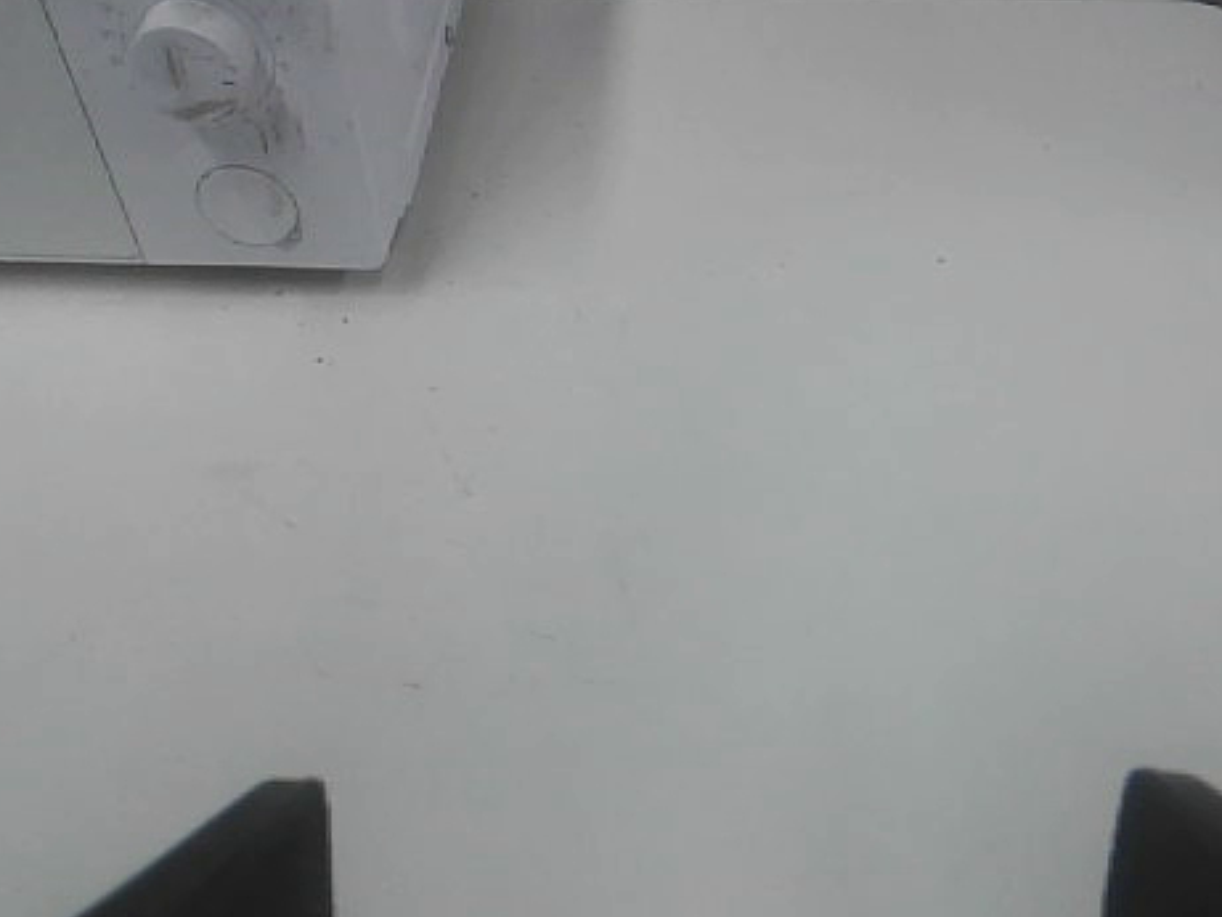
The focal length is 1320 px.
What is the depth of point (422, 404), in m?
0.49
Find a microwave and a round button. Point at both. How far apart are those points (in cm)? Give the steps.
Microwave: pixel (112, 102), depth ≈ 46.0 cm
Round button: pixel (247, 205), depth ≈ 49.2 cm
Offset across the image ≈ 4.4 cm
Depth offset = 49.2 - 46.0 = 3.2 cm
Straight-line distance = √(offset across the image² + depth offset²) = √(4.4² + 3.2²) = 5.4 cm
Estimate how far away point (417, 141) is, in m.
0.55
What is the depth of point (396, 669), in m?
0.41
